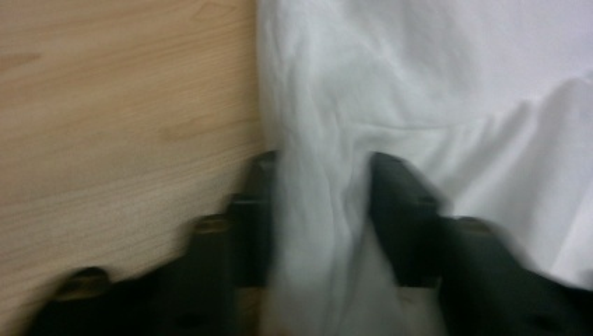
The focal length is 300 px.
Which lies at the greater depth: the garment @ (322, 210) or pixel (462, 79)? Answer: pixel (462, 79)
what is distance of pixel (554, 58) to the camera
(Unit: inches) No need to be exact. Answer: about 6 inches
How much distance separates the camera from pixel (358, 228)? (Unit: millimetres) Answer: about 94 millimetres
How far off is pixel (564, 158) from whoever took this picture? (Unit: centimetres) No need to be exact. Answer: about 12 centimetres
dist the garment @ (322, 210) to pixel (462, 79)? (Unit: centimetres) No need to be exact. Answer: about 9 centimetres
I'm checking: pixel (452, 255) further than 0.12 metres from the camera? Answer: no
